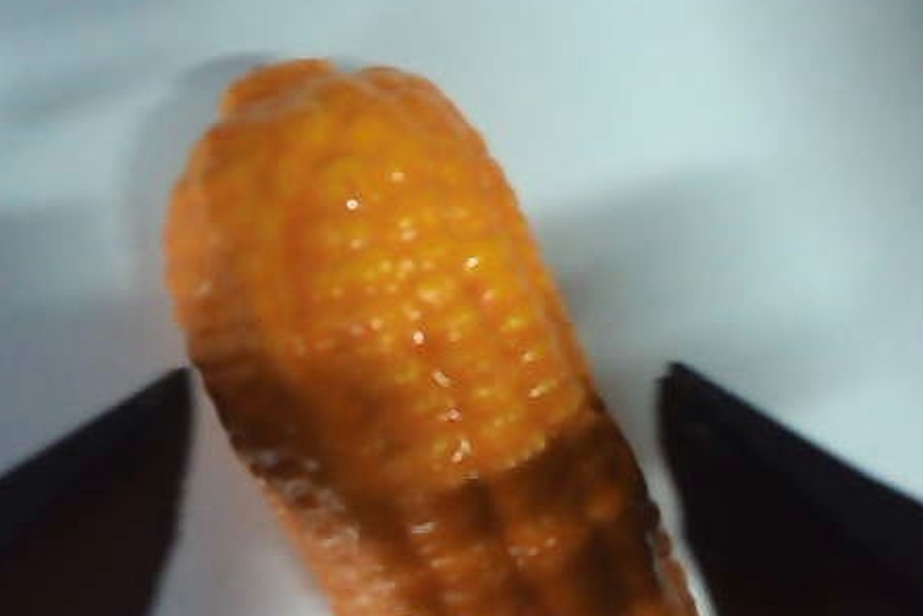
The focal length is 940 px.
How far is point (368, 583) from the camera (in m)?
0.110
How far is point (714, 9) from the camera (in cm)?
18.4
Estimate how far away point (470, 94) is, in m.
0.170
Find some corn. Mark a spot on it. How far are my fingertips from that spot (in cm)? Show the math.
Where the fingertips would meet: pixel (426, 398), depth ≈ 13.3 cm
Corn: pixel (385, 352), depth ≈ 10.6 cm
Ahead = object depth - fingertip depth = 10.6 - 13.3 = -2.7 cm
Right of the fingertips ≈ -0.5 cm
Down from the fingertips ≈ -1.1 cm
Straight-line distance = √(ahead² + right² + down²) = √((-2.7)² + (-0.5)² + (-1.1)²) = 3.0 cm
